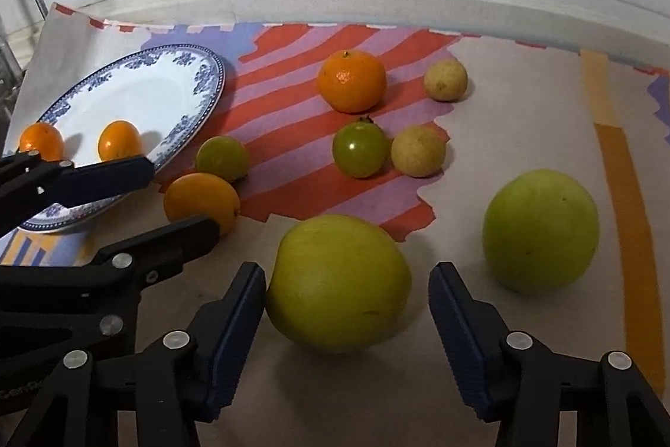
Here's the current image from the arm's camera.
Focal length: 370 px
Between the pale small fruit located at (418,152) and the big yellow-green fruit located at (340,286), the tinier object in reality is the pale small fruit.
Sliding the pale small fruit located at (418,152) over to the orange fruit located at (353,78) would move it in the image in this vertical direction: up.
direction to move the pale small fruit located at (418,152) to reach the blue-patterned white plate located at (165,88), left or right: left
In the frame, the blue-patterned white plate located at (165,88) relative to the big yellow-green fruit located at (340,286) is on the left.
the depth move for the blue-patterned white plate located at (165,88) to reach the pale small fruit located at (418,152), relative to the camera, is closer
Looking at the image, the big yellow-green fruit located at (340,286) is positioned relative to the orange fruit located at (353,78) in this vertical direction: down.
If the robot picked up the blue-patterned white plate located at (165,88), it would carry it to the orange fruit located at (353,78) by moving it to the right in the frame.
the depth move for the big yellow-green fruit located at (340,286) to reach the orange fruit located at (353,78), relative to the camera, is farther
